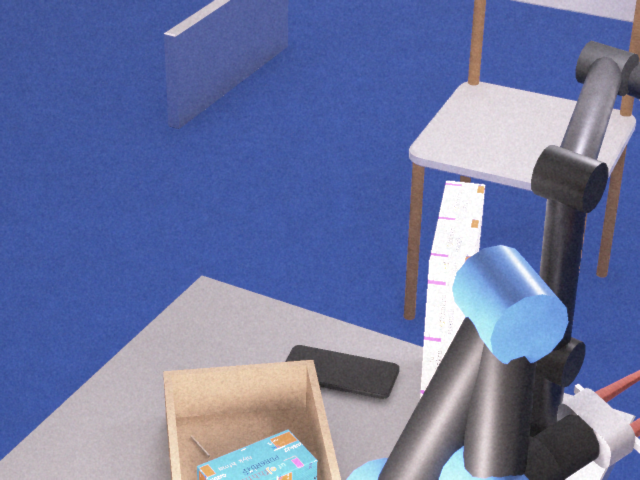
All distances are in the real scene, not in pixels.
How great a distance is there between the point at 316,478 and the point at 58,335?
1.729 metres

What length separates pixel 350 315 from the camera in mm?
3414

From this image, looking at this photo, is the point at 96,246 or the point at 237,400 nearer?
the point at 237,400

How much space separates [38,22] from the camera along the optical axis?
15.851 feet

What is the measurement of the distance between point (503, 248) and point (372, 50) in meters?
3.291

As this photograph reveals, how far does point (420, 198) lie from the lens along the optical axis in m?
3.219

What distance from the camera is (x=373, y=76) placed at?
451.9cm

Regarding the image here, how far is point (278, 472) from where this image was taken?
1677mm

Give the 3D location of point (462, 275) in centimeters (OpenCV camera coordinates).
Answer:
(14.7, 3.7, 145.1)

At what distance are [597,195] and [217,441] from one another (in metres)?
0.597

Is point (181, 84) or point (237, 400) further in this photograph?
point (181, 84)

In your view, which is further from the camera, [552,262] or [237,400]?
[237,400]

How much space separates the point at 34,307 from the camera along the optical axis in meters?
3.421

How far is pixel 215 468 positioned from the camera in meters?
1.681

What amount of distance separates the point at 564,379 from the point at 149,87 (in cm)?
287.7

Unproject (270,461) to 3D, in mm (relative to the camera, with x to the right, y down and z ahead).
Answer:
(-60, 267, 1693)

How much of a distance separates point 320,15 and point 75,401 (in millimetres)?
3185

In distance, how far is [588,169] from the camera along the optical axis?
1.596 metres

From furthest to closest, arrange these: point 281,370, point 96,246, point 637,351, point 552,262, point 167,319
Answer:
1. point 96,246
2. point 637,351
3. point 167,319
4. point 281,370
5. point 552,262

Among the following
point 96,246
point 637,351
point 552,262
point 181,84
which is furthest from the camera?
point 181,84

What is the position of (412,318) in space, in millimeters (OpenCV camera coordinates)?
(224, 190, 3401)

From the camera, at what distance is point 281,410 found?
1902 millimetres

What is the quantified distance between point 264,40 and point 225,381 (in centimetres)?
279.0
